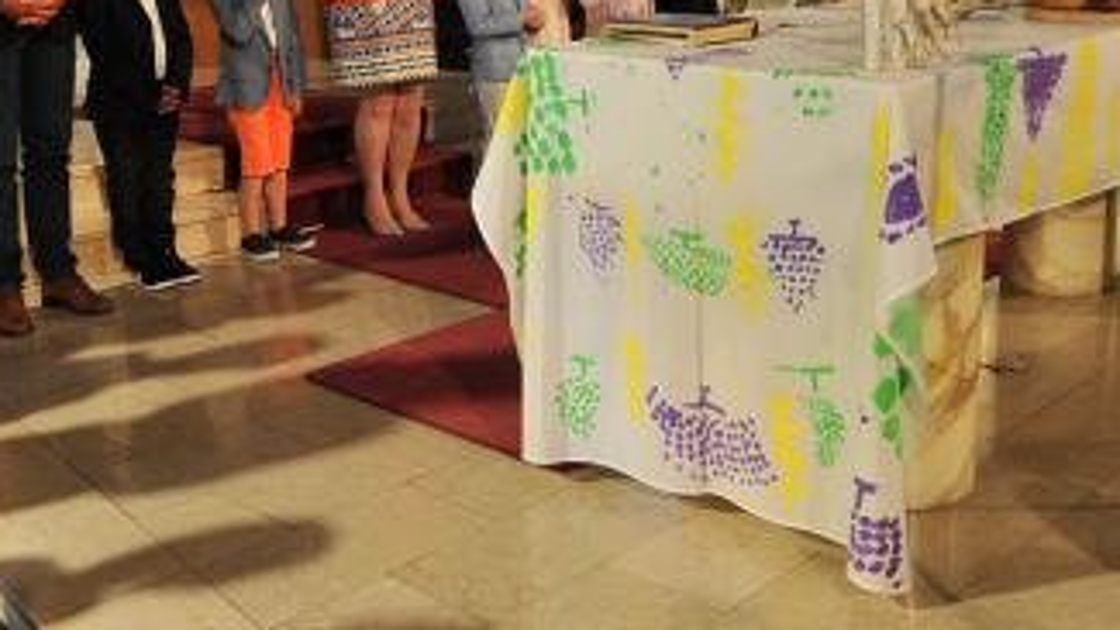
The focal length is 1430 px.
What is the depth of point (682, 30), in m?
3.31
